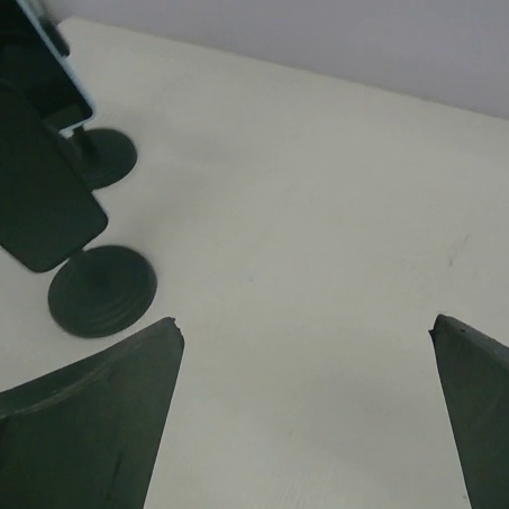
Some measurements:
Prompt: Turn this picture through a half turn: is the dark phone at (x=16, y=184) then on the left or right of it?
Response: right

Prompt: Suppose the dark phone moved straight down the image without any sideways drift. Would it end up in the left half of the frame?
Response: yes

